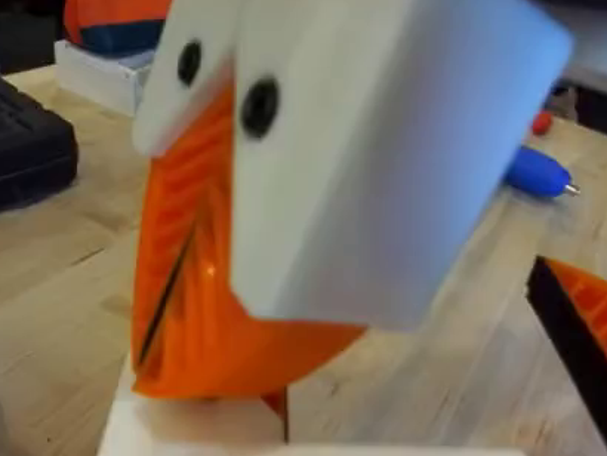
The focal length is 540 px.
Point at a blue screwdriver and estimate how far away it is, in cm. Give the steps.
Location: (539, 176)
Opposite edges: (537, 196), (553, 161)
Span in pixels = sqrt((553 - 537)**2 + (196 - 161)**2) = 38 px
Physical span ~ 4.1 cm
Depth = focal length * physical span / span in pixels = 540 * 4.1 / 38 = 58.3 cm
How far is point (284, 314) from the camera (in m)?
0.092
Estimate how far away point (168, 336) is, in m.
0.133
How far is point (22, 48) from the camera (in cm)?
264.1
